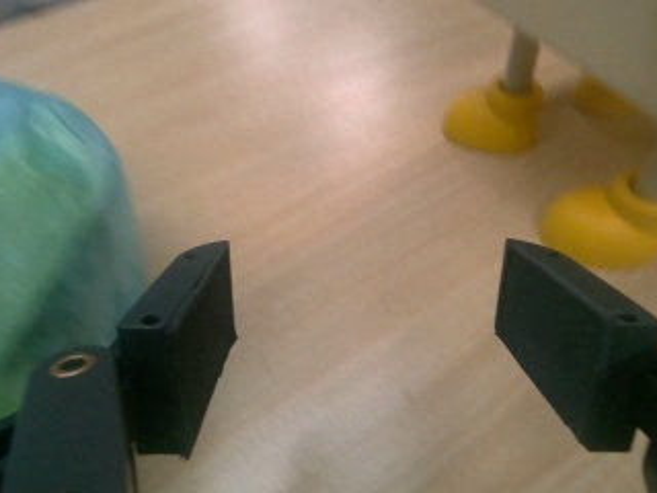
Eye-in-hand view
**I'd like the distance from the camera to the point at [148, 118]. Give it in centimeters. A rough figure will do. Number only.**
27

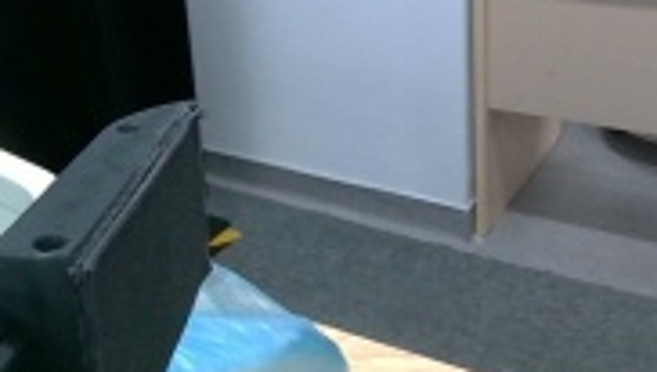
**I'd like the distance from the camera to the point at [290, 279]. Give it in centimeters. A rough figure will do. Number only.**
172

